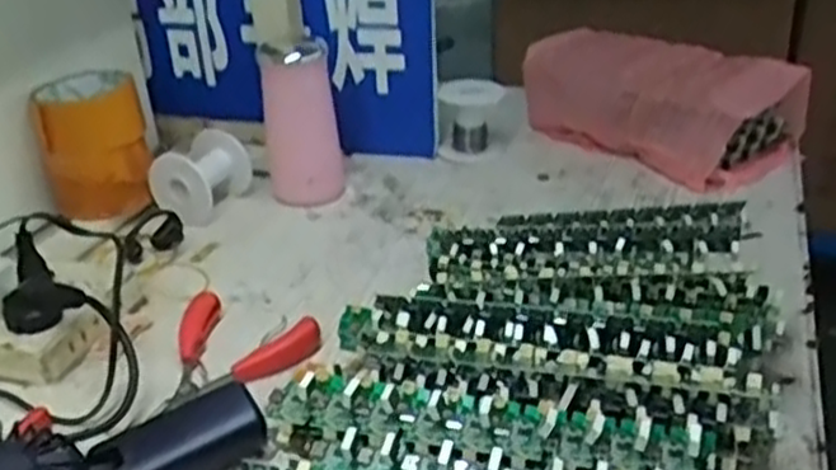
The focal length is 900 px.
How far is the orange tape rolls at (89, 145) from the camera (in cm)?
77.9
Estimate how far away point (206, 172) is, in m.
0.76
